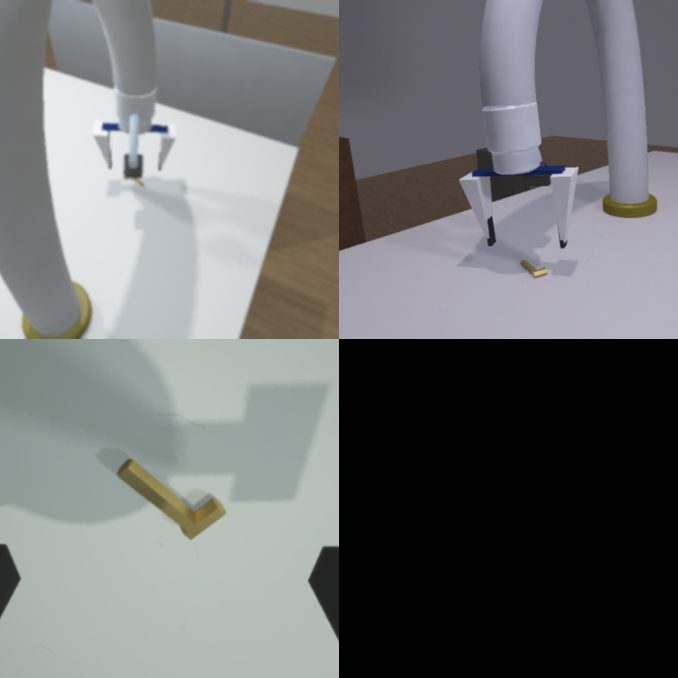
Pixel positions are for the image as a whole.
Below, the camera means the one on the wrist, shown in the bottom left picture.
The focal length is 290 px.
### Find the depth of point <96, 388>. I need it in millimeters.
91 millimeters

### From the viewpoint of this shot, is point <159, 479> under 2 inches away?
Nope

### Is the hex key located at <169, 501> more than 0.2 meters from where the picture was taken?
Nope

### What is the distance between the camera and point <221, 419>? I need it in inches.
4 inches

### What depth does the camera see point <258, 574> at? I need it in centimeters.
15 centimeters

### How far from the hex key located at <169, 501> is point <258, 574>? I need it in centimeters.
7 centimeters

